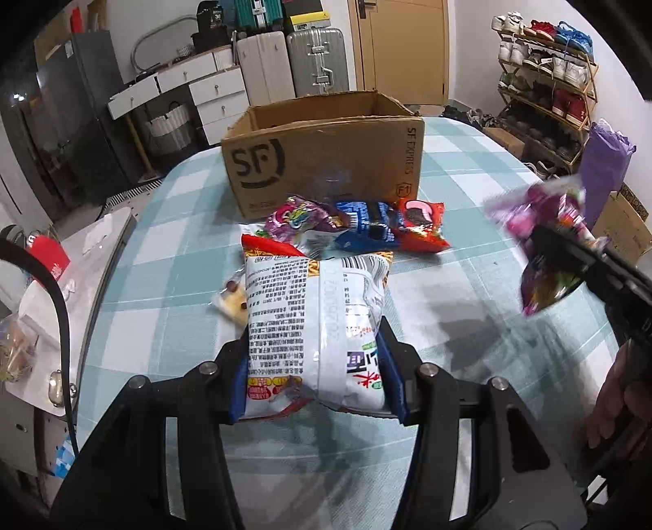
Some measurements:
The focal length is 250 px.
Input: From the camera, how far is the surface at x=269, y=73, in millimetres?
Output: 1258 millimetres from the camera.
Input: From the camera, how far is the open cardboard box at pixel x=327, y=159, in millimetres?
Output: 232 millimetres from the camera.
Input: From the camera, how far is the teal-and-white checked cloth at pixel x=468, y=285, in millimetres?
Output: 199 millimetres from the camera.
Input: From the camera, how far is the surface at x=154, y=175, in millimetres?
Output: 1584 millimetres from the camera.
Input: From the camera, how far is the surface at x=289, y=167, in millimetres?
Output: 238 millimetres from the camera.
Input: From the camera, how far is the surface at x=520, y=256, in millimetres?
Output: 209 millimetres from the camera.
